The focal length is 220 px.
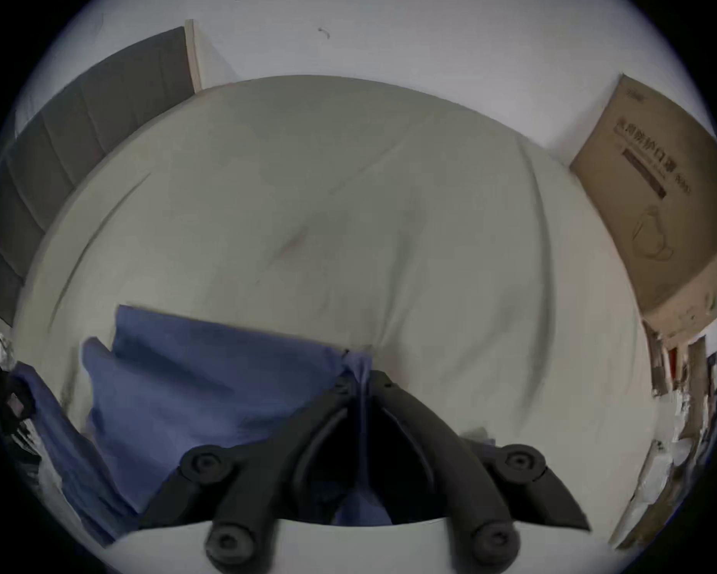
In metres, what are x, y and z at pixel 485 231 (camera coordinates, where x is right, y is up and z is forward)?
(0.122, 0.053, 0.184)

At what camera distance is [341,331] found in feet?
0.40

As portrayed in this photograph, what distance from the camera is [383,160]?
214 millimetres

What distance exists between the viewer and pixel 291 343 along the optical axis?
0.12m

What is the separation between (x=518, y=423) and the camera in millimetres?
106

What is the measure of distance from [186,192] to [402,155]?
24.2 cm

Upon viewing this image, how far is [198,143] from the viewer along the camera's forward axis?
211 mm

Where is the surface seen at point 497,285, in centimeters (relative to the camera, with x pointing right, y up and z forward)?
(11.4, 0.1, 15.6)

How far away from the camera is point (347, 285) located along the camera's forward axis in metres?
0.14

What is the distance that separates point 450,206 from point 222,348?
221 millimetres

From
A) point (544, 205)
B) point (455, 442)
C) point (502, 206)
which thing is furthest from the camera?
point (544, 205)

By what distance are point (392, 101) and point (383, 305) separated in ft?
1.58

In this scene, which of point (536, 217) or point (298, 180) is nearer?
point (298, 180)

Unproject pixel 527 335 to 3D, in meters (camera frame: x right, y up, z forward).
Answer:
(0.135, -0.039, 0.138)

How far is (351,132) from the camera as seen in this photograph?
245 mm

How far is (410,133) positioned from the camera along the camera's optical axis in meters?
0.27

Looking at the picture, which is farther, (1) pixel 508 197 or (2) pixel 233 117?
(2) pixel 233 117

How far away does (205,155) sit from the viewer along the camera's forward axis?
19.4 centimetres

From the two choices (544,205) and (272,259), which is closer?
(272,259)

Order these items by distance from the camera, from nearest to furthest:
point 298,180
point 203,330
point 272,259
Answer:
point 203,330 → point 272,259 → point 298,180

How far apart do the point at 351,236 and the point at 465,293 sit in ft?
0.31

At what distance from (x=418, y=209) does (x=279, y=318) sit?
14.5 cm

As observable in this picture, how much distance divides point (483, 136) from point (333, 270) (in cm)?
47.6
